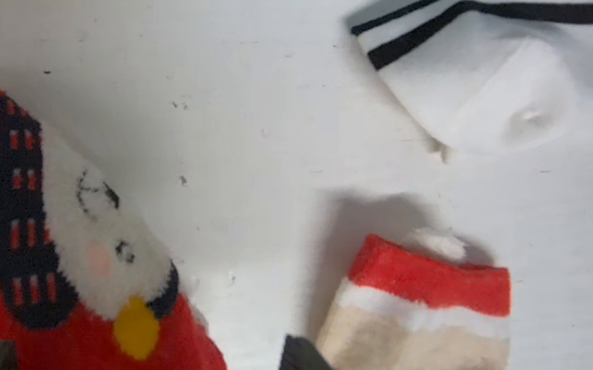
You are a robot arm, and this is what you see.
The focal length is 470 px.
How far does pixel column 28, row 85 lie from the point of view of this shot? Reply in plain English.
About 118 millimeters from the camera.
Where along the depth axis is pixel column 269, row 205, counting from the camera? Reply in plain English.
Roughly 160 millimeters from the viewpoint.
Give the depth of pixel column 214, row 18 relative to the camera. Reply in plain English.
It's about 144 millimeters away.
